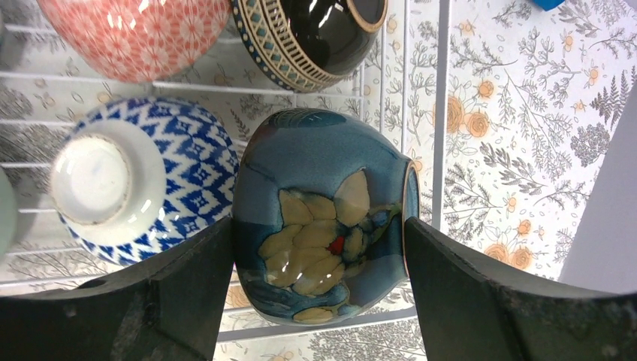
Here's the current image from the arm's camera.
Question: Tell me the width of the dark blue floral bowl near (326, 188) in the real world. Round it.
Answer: Around 0.08 metres.

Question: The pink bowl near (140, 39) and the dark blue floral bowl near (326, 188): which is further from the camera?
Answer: The pink bowl.

